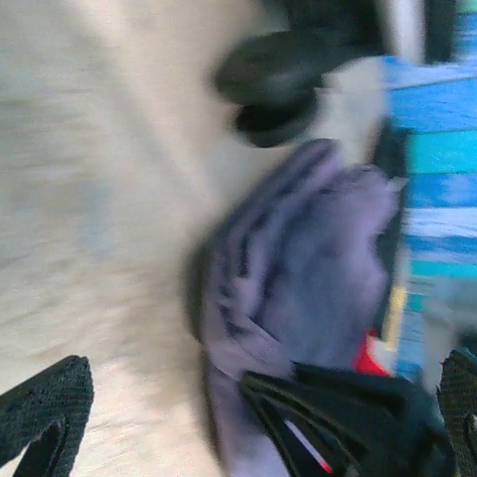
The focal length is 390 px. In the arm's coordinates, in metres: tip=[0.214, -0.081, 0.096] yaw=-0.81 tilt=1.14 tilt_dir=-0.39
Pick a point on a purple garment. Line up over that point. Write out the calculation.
Purple garment: at (272, 247)
Going straight down, the gripper lands at: (33, 323)
Offset right in the picture ≈ 0.141 m
Offset up in the picture ≈ 0.013 m
Picture right, in the arm's axes = (cos(yaw), sin(yaw)) = (cos(-0.81), sin(-0.81)) = (0.689, -0.724)
Picture up, in the arm's axes = (-sin(yaw), cos(yaw)) = (0.724, 0.689)
Move = offset right · picture right + offset up · picture up = 0.141 · (0.689, -0.724) + 0.013 · (0.724, 0.689) = (0.107, -0.093) m
Target = tip + move = (0.214, -0.081) + (0.107, -0.093) = (0.321, -0.174) m
Distance to move = √(0.107² + (-0.093)²) = 0.142 m
Lined up to begin with (within 0.02 m)? 0.142 ≥ 0.02, so no
